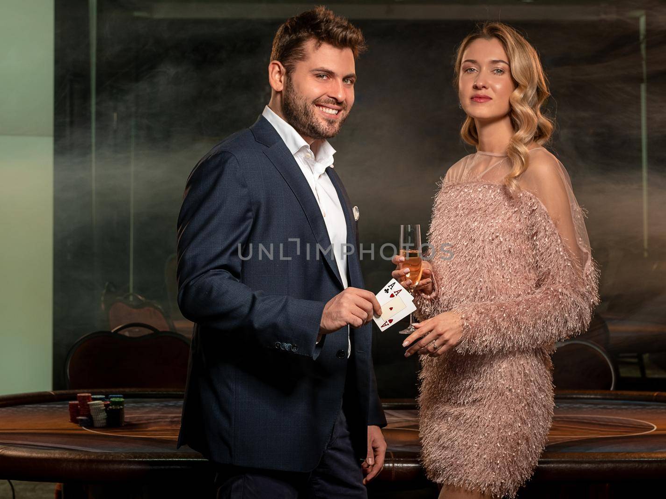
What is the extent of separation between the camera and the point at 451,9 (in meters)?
5.23

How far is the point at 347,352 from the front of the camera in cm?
176

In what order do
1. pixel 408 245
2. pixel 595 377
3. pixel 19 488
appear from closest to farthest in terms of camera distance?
pixel 408 245 < pixel 595 377 < pixel 19 488

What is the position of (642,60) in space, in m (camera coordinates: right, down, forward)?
(2.07, -1.27, 5.06)

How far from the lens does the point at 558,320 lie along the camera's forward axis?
1.84 m

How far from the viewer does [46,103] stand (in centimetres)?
523

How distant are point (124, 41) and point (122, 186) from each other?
985mm

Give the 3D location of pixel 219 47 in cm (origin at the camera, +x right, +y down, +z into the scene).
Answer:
(-78, -139, 522)

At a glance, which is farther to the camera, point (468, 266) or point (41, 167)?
point (41, 167)

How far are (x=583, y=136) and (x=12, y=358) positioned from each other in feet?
13.8

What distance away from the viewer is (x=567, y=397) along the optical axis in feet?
9.77

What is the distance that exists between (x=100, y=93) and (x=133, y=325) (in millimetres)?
2153

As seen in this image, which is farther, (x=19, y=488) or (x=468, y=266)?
(x=19, y=488)

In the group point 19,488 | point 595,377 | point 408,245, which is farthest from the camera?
point 19,488

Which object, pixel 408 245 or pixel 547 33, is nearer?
pixel 408 245

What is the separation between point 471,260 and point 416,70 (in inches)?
140

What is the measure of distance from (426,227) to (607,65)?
63.7 inches

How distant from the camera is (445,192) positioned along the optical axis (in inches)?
82.8

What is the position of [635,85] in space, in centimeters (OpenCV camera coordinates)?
(202, -110, 505)

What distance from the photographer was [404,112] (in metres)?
5.24

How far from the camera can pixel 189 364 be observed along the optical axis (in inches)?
70.8

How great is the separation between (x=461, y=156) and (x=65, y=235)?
9.01ft

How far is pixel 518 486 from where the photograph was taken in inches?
74.3
